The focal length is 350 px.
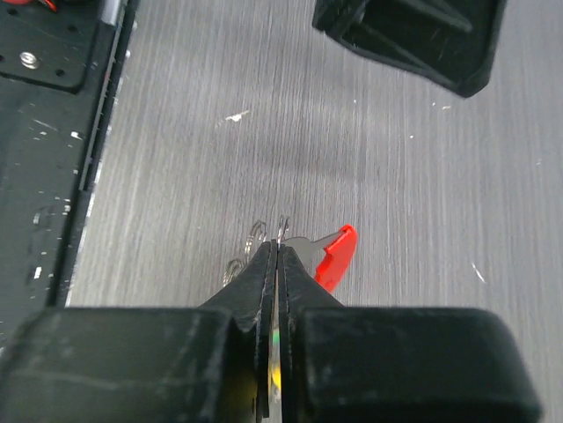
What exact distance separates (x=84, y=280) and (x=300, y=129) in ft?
0.720

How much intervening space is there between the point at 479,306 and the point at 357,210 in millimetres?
166

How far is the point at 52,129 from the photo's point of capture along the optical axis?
0.259 metres

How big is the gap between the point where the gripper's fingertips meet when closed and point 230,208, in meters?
0.149

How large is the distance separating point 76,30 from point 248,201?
195mm

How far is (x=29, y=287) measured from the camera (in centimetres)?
23.6

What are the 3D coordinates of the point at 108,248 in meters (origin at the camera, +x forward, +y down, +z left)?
(0.257, 0.028, 0.131)

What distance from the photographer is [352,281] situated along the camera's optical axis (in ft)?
1.024

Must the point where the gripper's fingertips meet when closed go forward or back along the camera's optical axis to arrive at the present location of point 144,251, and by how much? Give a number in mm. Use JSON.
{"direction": "forward", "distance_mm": 115}

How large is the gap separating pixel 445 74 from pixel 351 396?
151 mm

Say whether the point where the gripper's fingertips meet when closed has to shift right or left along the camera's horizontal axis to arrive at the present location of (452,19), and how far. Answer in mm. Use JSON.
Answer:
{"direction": "right", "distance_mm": 65}

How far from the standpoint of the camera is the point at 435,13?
0.123 m

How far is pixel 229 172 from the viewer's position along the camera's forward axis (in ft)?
0.974

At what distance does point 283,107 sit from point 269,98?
0.052 feet

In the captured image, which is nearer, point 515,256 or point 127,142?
point 127,142

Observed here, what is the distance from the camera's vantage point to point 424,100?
0.381m

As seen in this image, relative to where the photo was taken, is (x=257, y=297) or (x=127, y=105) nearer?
(x=257, y=297)

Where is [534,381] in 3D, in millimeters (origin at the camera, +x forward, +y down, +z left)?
(354, 176, -261)

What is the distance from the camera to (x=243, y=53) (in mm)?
325

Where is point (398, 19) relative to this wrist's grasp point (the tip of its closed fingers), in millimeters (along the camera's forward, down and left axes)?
(-24, -88, -46)

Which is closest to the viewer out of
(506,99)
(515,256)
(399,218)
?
(399,218)

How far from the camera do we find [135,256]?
0.261 metres

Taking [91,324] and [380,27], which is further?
[380,27]

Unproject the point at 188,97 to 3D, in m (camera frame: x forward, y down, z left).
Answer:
(0.300, -0.099, 0.082)

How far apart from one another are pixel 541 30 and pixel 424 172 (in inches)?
12.57

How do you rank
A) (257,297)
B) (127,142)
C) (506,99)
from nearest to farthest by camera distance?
(257,297) < (127,142) < (506,99)

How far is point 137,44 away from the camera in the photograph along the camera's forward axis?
0.970ft
